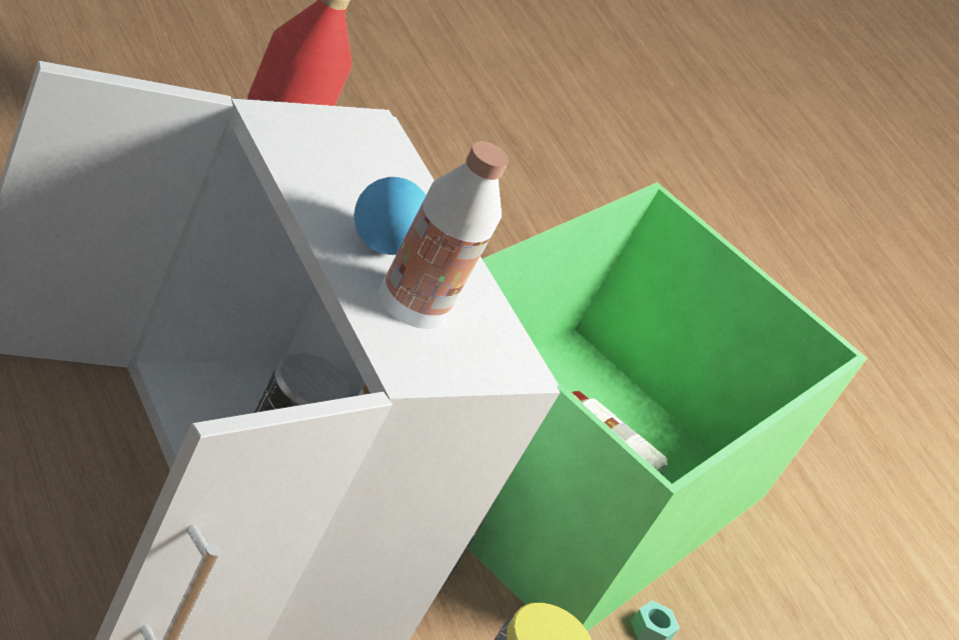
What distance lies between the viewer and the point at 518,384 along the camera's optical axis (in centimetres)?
142.5

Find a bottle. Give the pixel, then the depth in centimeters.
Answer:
(446, 240), 137.3 centimeters

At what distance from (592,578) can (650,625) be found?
11.6cm

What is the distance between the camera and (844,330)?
7.707 feet

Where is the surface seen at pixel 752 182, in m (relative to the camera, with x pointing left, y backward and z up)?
(-0.388, -2.547, 0.195)

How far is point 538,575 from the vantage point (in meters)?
1.705

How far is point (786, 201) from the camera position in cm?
254.6

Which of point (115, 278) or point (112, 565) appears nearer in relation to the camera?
point (112, 565)

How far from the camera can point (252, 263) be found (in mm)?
1694

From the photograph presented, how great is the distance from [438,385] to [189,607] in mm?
251

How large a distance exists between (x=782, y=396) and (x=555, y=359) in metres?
0.260

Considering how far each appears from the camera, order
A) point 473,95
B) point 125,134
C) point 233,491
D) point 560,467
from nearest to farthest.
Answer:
point 233,491 < point 125,134 < point 560,467 < point 473,95

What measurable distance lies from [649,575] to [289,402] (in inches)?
16.57

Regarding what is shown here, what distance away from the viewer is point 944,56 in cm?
318.9

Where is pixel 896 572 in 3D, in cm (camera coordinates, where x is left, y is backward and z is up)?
(-46.7, -200.7, -28.2)

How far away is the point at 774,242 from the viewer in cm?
244.5

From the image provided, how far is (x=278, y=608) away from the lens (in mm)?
1482

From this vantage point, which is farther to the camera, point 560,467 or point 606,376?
point 606,376
